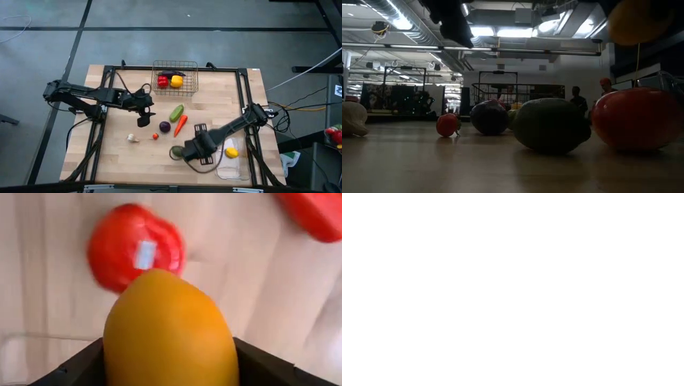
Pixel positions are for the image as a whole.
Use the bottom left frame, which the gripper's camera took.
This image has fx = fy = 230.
Relative to where the gripper currently aims, the red tomato near (135, 246) lies 2.0 cm left and 4.1 cm up.
Along the tool axis, the red tomato near (135, 246) sits beyond the tool tip by 7.1 cm.
I need to move sideways to line up with the orange-yellow fruit near (169, 351), and the move is 0.3 cm left.
